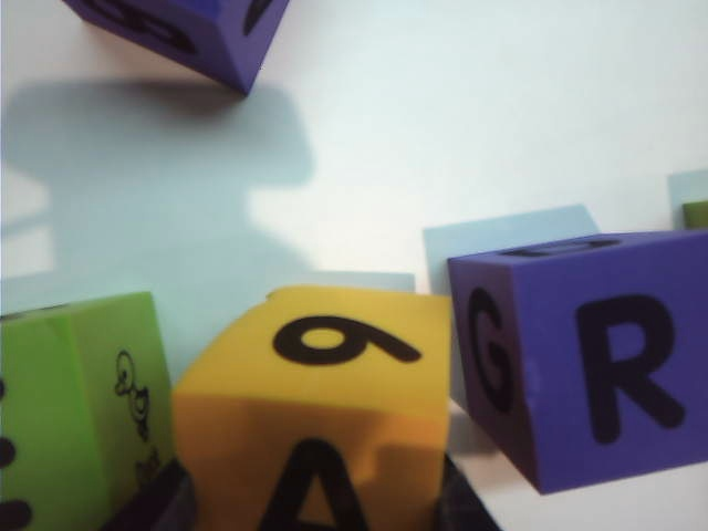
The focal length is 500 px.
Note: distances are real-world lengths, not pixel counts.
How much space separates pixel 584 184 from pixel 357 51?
3.19 inches

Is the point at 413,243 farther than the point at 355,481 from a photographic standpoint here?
Yes

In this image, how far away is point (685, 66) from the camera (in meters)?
0.16

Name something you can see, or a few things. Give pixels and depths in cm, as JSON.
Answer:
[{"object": "tilted yellow cube", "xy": [315, 404], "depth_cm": 8.3}]

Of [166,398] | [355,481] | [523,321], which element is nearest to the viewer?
[355,481]

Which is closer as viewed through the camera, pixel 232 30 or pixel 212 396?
pixel 212 396

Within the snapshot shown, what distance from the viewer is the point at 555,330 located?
0.347 ft

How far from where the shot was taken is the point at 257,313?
0.12 m

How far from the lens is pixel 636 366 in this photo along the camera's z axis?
0.353 ft

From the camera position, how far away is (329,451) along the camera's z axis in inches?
3.28

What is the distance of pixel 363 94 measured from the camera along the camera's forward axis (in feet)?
0.49

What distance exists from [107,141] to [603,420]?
146mm

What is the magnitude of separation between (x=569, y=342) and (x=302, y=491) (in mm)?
62

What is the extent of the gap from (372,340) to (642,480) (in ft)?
0.39

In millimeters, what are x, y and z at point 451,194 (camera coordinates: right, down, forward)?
(27, -22, 154)

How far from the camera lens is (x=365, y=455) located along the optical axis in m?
0.08

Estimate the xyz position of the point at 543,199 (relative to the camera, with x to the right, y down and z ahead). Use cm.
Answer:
(5.6, -2.1, 15.7)

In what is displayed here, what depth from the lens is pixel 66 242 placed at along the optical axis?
0.470ft
